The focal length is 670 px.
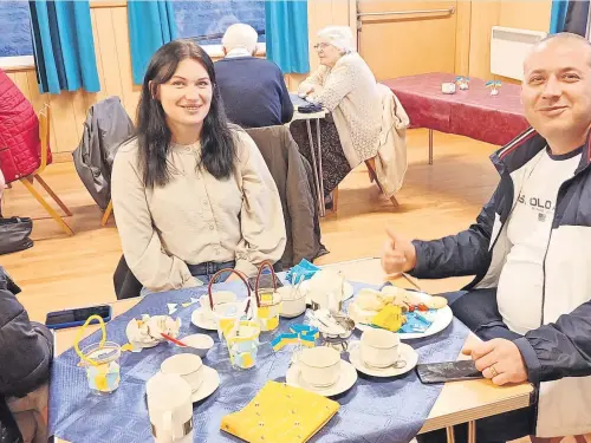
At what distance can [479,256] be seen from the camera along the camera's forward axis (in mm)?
1861

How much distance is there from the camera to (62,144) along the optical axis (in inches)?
224

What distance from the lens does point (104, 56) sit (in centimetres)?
558

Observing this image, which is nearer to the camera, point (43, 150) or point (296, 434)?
point (296, 434)

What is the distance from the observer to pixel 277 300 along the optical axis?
154cm

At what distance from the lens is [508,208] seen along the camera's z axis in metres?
1.78

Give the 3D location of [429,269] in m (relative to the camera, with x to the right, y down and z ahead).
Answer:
(0.36, 0.13, 1.80)

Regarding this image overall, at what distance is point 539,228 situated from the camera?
167cm

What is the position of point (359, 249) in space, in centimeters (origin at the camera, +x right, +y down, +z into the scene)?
(35, 16, 369)

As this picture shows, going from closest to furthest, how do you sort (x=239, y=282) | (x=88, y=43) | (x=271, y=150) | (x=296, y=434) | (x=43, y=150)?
(x=296, y=434) → (x=239, y=282) → (x=271, y=150) → (x=43, y=150) → (x=88, y=43)

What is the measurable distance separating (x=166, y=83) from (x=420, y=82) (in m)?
3.34

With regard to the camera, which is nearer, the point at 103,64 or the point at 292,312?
the point at 292,312

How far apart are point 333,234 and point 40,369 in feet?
8.81

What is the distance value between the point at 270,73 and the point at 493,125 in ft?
4.41

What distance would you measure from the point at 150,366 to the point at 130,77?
474 cm

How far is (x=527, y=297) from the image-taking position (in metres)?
1.67

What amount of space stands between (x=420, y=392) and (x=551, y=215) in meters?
0.65

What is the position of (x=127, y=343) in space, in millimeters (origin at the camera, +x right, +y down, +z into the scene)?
(-375, 271, 1462)

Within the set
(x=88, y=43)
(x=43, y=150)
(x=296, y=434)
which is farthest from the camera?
(x=88, y=43)

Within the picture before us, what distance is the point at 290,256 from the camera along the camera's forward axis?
248 cm

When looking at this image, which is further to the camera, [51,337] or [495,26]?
[495,26]

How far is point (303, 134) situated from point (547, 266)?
8.58 ft

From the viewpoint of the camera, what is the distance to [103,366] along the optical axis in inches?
50.5
